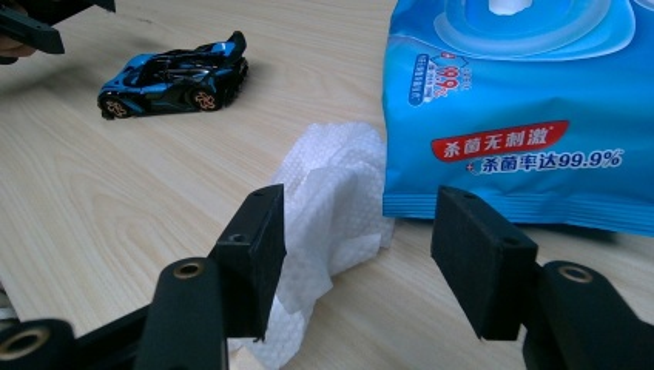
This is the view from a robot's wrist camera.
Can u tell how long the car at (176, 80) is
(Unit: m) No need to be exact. close to 0.13 metres
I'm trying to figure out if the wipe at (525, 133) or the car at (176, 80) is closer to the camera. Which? The wipe sits closer.
